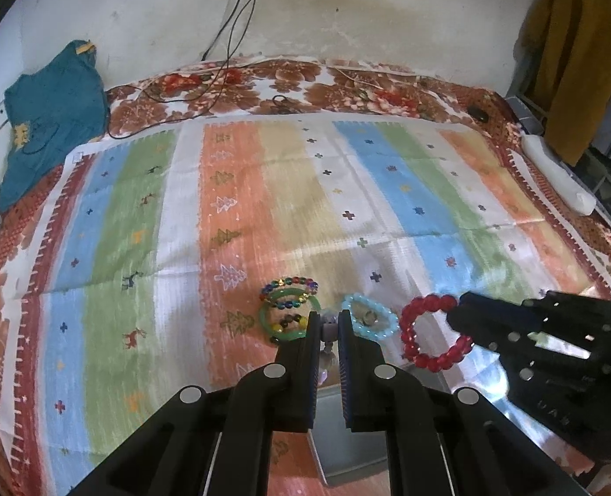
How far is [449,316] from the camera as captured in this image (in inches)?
6.02

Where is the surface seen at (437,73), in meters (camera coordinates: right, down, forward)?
(0.529, -0.735, 0.846)

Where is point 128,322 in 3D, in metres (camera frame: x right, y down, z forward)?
(-0.226, 0.091, 0.279)

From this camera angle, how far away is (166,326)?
11.21 inches

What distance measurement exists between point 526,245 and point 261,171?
57.4cm

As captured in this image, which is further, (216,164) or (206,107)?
(206,107)

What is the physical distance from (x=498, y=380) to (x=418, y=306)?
25.1 centimetres

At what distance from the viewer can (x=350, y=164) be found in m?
0.515

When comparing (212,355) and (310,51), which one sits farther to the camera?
(310,51)

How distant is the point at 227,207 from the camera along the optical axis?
0.412 m

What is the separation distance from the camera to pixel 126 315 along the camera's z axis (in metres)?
0.283

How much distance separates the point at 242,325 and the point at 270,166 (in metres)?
0.303

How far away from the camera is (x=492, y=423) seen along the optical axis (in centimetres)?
4.2

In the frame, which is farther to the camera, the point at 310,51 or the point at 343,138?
the point at 310,51

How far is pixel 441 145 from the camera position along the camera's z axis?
64.2cm

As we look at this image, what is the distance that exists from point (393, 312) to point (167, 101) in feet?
2.570

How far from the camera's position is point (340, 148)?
55.1 centimetres

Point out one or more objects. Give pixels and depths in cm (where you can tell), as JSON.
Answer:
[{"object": "teal garment", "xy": [52, 115]}, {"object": "red bead bracelet", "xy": [434, 334]}, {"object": "striped cloth", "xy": [280, 194], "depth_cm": 44.3}, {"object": "mustard garment", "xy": [583, 54]}, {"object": "green bangle", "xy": [289, 321]}, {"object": "multicolour bead bracelet", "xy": [293, 290]}]
